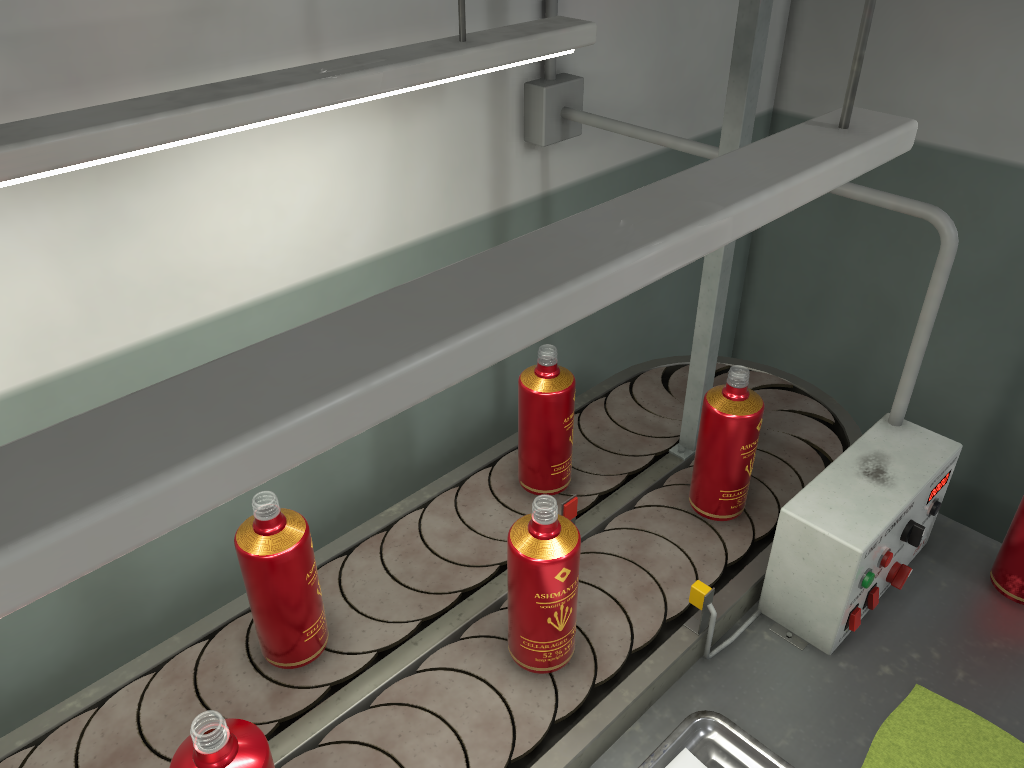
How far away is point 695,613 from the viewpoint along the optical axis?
1.103 metres

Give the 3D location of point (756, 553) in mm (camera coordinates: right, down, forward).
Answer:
(357, 248, 1230)

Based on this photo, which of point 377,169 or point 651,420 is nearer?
point 377,169

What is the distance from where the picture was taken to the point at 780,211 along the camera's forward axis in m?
0.593

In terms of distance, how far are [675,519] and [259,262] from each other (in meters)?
0.705

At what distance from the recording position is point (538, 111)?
1407mm

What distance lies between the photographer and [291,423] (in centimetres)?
35.5

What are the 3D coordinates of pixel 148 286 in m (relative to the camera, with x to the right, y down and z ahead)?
(-0.469, -0.126, 1.085)

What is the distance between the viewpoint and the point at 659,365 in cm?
160.6

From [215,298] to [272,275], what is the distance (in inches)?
3.55

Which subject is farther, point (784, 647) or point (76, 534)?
point (784, 647)

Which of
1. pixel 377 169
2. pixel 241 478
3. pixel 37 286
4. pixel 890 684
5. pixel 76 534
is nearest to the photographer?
pixel 76 534

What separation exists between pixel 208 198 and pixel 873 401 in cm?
169.5

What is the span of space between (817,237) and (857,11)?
0.513 metres

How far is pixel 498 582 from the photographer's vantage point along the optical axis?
3.729 ft

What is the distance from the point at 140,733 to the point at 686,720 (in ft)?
2.113

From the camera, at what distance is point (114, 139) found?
2.329 feet

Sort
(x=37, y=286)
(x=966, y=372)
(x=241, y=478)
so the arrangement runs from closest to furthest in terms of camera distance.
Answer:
(x=241, y=478) < (x=37, y=286) < (x=966, y=372)

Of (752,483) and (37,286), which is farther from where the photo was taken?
(752,483)

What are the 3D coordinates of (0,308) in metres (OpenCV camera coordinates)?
(-0.589, -0.087, 0.969)

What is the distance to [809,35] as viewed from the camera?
1.886 meters

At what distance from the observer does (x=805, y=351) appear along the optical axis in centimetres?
221.8

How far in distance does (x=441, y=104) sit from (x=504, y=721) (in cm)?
89.3
